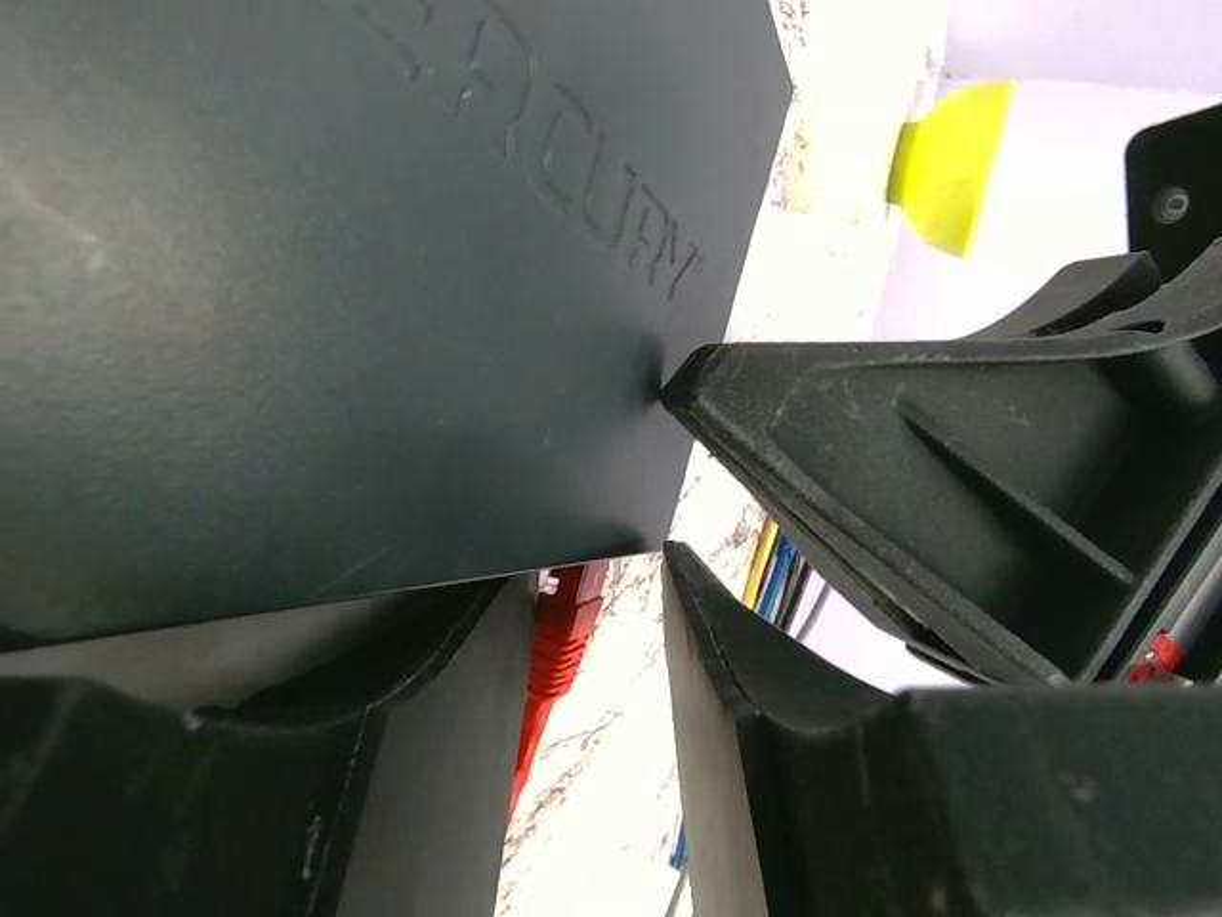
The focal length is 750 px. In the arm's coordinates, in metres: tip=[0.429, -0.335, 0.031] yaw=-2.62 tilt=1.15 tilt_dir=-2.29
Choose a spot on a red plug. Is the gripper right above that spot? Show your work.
Red plug: pixel (566, 619)
Where the gripper would land: (584, 561)
Error right in the image ~ -0.011 m
Error up in the image ~ -0.005 m
Image right, in the arm's axes = (cos(yaw), sin(yaw)) = (cos(-2.62), sin(-2.62)) = (-0.867, -0.498)
Image up, in the arm's axes = (-sin(yaw), cos(yaw)) = (0.498, -0.867)
Move = error right * image right + error up * image up = -0.011 * (-0.867, -0.498) + (-0.005) * (0.498, -0.867) = (0.007, 0.010) m
Goal = tip + move = (0.429, -0.335) + (0.007, 0.010) = (0.436, -0.325) m
Length of the move = sqrt(0.007**2 + 0.010**2) = 0.012 m
Lined up (within 0.02 m)? 0.012 < 0.02, so yes
